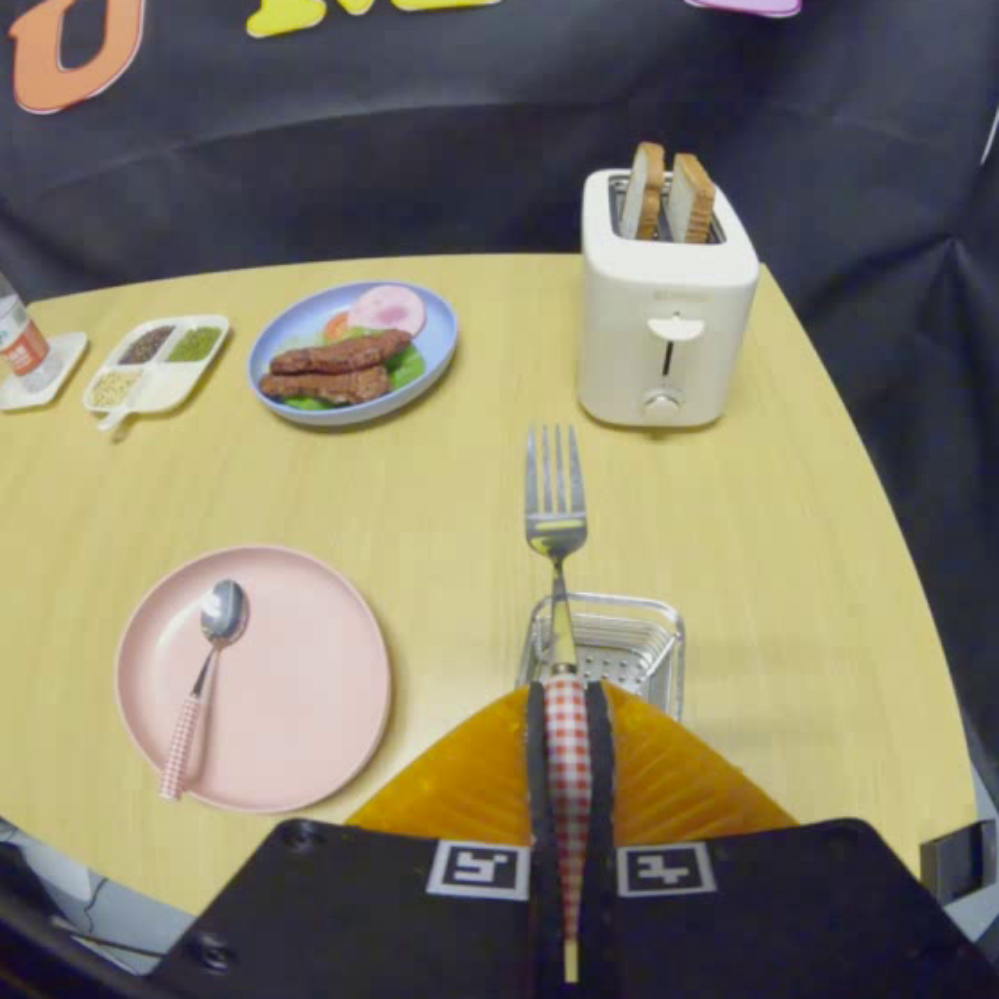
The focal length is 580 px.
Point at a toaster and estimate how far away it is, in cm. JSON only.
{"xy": [670, 290], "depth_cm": 36.4}
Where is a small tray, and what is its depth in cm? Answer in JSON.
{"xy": [614, 640], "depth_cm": 31.9}
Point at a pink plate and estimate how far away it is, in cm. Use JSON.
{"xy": [296, 688], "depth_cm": 29.1}
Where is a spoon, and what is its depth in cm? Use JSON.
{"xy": [224, 604], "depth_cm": 31.6}
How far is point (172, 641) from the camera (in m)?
0.295
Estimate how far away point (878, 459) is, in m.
1.008
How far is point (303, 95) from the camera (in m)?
0.528
